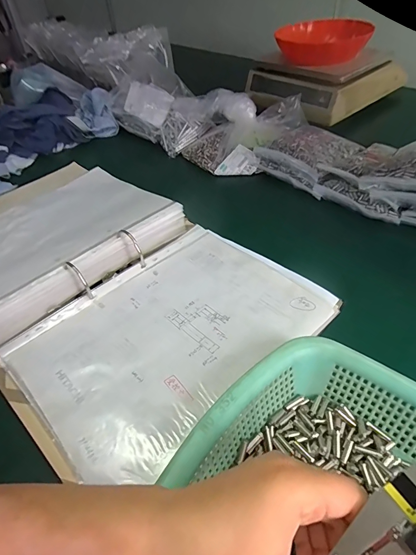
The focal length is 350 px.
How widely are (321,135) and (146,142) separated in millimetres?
404

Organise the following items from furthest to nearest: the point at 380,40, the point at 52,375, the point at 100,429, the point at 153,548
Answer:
1. the point at 380,40
2. the point at 52,375
3. the point at 100,429
4. the point at 153,548

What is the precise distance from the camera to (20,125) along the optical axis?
81.1cm

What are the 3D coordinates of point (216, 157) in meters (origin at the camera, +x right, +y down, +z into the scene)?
(0.017, -0.241, 0.709)

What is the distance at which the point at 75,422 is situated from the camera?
312 millimetres

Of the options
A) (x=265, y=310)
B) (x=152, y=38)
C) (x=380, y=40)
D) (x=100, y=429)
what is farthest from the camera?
(x=380, y=40)

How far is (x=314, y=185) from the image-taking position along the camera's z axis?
23.98 inches

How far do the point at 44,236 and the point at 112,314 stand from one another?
0.190m

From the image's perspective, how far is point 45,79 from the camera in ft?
2.975

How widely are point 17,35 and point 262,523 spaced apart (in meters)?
2.021

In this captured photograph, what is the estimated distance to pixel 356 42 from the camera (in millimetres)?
785

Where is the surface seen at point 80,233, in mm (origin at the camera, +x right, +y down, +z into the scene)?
(-184, -63, 506)

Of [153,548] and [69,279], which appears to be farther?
[69,279]

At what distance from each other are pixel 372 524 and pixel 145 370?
0.767 feet

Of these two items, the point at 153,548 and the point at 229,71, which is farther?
the point at 229,71

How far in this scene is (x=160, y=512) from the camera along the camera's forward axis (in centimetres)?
17.3

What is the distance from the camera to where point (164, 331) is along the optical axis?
1.266 feet

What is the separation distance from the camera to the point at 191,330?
1.261 feet

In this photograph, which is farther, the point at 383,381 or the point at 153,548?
the point at 383,381

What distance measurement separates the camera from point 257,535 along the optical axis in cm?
15.7

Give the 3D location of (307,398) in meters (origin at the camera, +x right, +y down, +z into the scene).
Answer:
(0.092, 0.113, 0.322)

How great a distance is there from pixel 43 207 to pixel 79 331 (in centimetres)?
28.3

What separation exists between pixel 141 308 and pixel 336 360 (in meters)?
0.227
